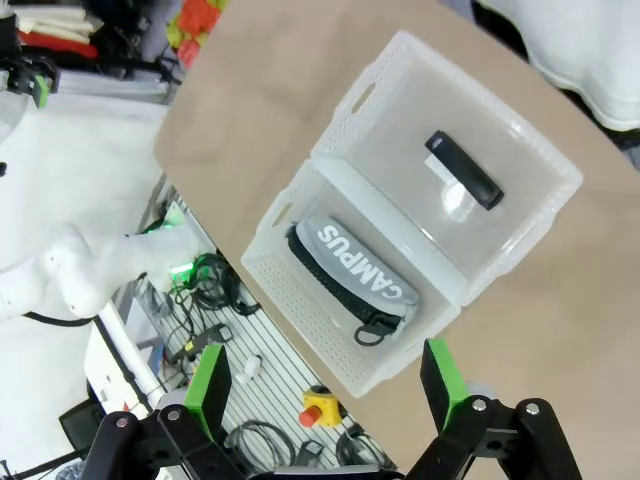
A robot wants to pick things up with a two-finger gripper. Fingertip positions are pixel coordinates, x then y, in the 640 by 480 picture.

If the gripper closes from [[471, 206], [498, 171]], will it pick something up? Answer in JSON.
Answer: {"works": true}

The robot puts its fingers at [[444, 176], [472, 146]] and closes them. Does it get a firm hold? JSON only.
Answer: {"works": true}

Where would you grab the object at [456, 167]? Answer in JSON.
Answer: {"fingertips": [[452, 184], [480, 156]]}

